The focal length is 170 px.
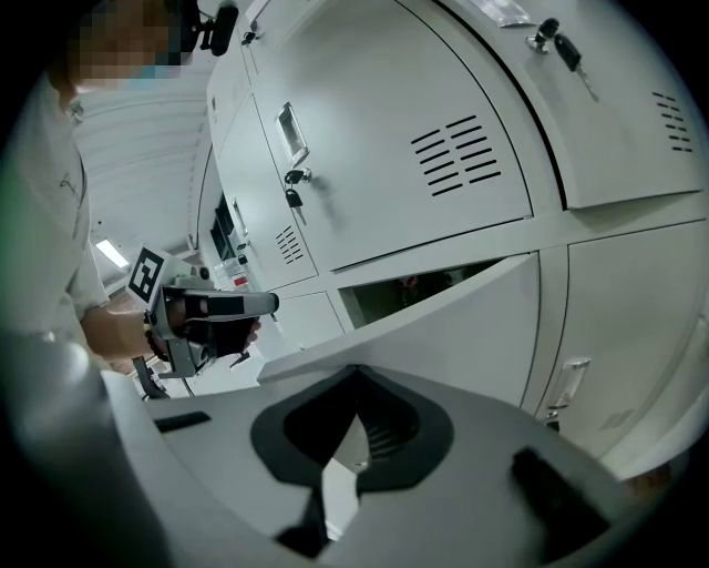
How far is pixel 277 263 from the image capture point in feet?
1.15

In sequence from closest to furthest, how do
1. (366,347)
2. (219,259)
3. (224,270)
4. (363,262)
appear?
(366,347), (363,262), (224,270), (219,259)

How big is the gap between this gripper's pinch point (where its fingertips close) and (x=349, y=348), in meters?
0.009

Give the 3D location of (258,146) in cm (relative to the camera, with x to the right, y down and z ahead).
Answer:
(-19.1, -26.4, 24.5)

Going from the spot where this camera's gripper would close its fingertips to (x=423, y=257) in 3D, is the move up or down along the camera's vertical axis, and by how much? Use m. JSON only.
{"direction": "up", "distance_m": 0.080}

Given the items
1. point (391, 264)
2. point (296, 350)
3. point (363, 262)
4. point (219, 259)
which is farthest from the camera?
point (219, 259)

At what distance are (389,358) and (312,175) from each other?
0.771ft

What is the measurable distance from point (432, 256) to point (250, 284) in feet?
5.31

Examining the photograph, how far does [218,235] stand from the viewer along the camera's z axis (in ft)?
8.86

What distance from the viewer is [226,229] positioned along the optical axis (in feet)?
7.76

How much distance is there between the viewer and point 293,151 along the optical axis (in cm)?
20.0

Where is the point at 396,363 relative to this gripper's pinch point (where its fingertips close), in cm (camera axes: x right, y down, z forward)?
(3.4, 0.3, 0.2)

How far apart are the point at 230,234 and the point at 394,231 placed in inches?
120.87

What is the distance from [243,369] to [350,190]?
6.638ft

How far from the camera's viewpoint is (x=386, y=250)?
19.2 centimetres

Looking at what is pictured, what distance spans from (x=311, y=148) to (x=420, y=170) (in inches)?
5.90

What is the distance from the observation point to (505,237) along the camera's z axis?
0.395 ft

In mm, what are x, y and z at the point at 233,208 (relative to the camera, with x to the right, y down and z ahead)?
(-349, -212, 388)

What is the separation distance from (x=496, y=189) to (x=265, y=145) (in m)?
0.36

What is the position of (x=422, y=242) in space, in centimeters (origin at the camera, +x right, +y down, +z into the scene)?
(6.9, -4.2, 16.6)

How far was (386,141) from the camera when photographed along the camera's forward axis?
0.14 m

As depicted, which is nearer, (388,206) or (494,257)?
(494,257)

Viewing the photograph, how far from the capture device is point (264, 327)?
1.31 metres

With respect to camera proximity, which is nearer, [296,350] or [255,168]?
[255,168]

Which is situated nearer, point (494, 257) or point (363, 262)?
point (494, 257)

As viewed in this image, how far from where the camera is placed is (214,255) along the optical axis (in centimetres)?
280.0

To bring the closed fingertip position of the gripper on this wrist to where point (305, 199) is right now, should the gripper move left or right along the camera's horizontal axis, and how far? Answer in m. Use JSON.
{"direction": "left", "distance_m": 0.069}
